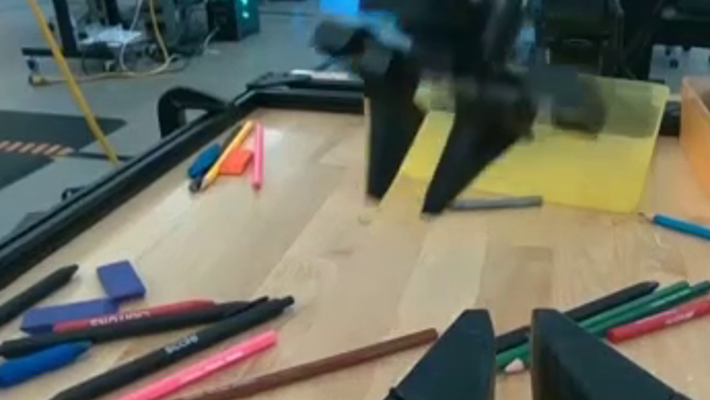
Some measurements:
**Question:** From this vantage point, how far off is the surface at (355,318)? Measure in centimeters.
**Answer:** 40.6 centimeters

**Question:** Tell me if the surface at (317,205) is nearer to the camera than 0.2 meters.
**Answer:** No

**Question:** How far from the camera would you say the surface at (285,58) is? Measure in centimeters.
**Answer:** 471.1 centimeters

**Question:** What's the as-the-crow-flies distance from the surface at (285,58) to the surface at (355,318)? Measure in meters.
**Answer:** 4.450 meters

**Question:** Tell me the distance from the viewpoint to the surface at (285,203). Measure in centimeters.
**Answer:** 56.5 centimeters

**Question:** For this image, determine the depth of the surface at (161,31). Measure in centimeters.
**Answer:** 470.6 centimeters

